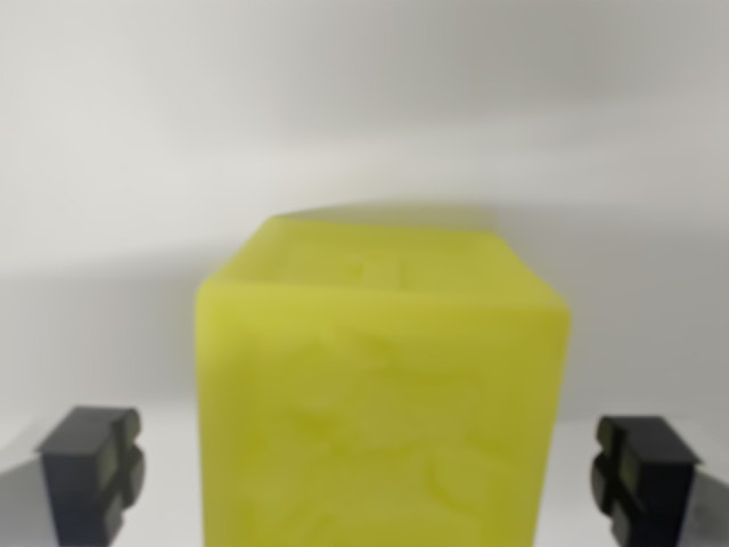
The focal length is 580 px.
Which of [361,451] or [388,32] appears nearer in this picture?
[361,451]

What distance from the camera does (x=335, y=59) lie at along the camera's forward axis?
0.404 feet

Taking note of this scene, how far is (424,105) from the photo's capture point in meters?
0.13

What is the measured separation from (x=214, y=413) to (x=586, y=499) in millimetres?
111

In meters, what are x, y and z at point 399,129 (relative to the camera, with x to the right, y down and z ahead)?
(0.006, -0.032, 0.127)

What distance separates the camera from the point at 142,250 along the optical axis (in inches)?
5.31

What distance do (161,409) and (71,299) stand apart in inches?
1.38

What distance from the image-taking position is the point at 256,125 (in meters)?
0.13

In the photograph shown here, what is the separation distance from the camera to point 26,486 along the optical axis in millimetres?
84

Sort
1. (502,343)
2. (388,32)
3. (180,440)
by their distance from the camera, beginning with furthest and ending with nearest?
(180,440) > (388,32) > (502,343)

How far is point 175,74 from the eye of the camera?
0.407ft

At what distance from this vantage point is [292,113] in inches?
4.96

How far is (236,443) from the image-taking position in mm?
90

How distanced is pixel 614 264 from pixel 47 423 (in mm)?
120

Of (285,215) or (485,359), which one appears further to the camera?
(285,215)

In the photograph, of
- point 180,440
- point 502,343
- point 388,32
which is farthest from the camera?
point 180,440

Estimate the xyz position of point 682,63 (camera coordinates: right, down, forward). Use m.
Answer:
(0.066, -0.045, 0.123)

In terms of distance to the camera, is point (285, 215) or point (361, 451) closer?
point (361, 451)

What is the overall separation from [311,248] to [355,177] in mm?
32

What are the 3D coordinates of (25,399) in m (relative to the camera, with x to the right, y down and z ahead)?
(-0.088, 0.031, 0.147)

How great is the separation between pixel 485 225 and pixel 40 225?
0.10 meters

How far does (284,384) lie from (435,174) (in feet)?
0.21

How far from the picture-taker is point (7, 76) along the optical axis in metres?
0.12
